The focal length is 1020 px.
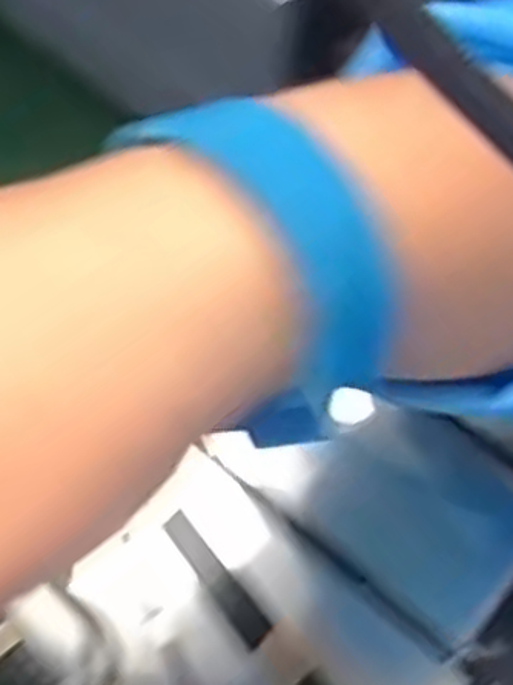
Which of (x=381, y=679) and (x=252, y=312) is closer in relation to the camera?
(x=252, y=312)

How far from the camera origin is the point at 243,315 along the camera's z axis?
0.464ft

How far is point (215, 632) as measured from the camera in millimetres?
293

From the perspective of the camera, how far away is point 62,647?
0.289 m

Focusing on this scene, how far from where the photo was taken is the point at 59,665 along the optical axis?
0.938 ft

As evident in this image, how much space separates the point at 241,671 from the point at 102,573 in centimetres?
4.9

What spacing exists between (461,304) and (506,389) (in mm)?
19

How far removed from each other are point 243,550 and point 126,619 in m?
0.039

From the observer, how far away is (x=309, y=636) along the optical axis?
0.293 meters

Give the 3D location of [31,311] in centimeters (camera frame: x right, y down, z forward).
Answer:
(-2.9, -0.4, 13.3)

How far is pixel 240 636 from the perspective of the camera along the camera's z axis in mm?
293

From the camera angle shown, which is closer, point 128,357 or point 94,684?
point 128,357

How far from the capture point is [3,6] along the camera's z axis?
1.513 feet

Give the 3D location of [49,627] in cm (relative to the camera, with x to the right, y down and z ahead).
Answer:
(-5.8, 8.0, 29.2)

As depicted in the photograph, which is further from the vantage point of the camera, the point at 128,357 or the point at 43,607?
the point at 43,607

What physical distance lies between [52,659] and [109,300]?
0.595 ft

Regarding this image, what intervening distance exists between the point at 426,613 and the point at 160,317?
186mm

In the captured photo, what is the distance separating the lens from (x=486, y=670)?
0.941 feet

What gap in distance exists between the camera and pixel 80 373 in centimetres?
13.2

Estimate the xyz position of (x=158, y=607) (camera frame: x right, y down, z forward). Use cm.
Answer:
(-2.8, 7.5, 29.6)
